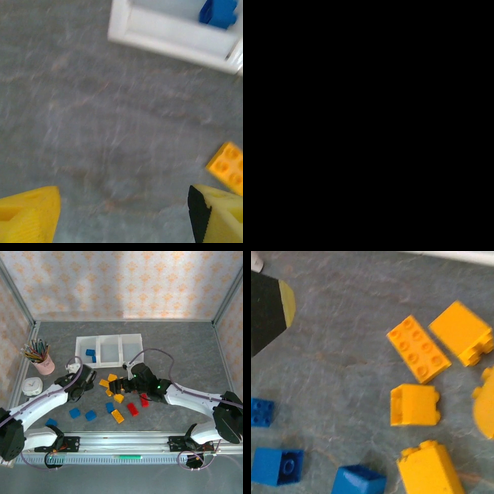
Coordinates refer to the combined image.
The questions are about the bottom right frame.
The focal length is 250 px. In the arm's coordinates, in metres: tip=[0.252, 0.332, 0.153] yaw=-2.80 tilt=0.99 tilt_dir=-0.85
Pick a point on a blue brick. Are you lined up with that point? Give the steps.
Blue brick: at (359, 484)
Where the gripper would land if lowered straight down: (456, 446)
Offset right in the picture ≈ -0.070 m
Offset up in the picture ≈ -0.027 m
Picture right, in the arm's axes = (cos(yaw), sin(yaw)) = (cos(-2.80), sin(-2.80)) = (-0.942, -0.335)
Picture up, in the arm's axes = (-sin(yaw), cos(yaw)) = (0.335, -0.942)
Move = offset right × picture right + offset up × picture up = -0.070 × (-0.942, -0.335) + (-0.027) × (0.335, -0.942) = (0.057, 0.049) m
Goal = tip + move = (0.252, 0.332) + (0.057, 0.049) = (0.309, 0.381) m
Distance to move = √(0.057² + 0.049²) = 0.075 m
Lined up (within 0.02 m)? 0.075 ≥ 0.02, so no
